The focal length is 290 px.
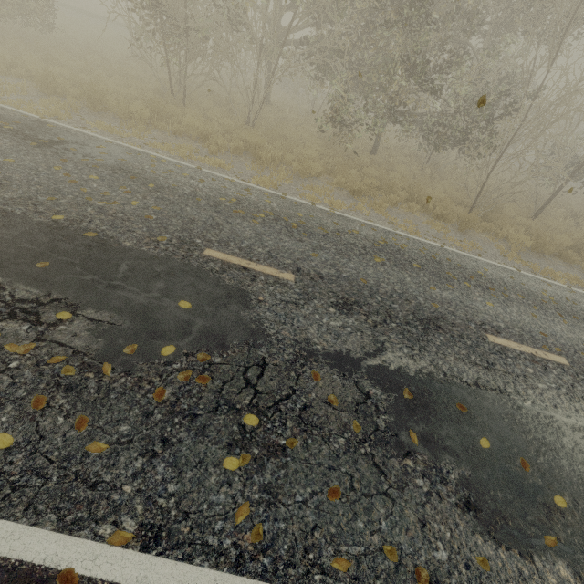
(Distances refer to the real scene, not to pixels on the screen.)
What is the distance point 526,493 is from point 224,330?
378 cm

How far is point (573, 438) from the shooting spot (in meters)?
3.82

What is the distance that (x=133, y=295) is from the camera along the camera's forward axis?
3.67 m

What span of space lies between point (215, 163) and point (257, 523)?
328 inches

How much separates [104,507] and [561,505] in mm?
4414

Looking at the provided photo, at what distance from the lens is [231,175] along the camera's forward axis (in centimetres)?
812

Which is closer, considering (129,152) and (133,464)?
(133,464)

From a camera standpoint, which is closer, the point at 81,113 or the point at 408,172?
the point at 81,113

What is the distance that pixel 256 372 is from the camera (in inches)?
131

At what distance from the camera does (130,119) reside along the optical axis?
28.7 feet

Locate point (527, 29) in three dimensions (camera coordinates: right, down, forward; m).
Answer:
(8.11, -9.02, 10.04)

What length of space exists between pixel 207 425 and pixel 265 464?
2.13 ft

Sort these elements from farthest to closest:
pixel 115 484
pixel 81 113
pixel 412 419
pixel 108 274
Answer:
pixel 81 113 > pixel 108 274 > pixel 412 419 > pixel 115 484

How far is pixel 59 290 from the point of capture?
11.3ft

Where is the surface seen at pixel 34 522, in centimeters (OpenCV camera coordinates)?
(-181, 161, 204)

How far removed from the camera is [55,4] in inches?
970

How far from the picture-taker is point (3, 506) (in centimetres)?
206

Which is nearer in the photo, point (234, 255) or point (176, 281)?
point (176, 281)

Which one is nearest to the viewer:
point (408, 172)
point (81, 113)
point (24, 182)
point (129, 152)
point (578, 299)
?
point (24, 182)

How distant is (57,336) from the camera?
3031 mm

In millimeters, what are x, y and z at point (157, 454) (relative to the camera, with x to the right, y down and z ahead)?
(-1157, 1400, 2510)

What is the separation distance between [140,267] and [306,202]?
4894mm

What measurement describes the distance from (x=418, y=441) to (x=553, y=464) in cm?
176
